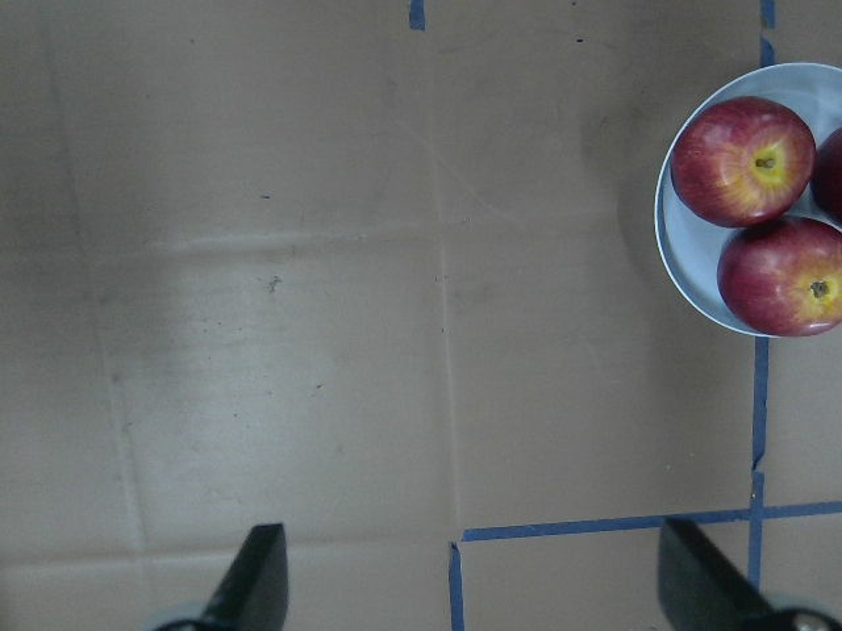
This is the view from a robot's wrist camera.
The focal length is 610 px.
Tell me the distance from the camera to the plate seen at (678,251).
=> Approx. 42.3 centimetres
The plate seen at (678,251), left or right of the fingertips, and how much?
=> Right 16.2 centimetres
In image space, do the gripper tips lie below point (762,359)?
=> Yes
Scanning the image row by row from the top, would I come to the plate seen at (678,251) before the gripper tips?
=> Yes
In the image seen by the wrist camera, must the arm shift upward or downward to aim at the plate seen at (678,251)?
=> Up
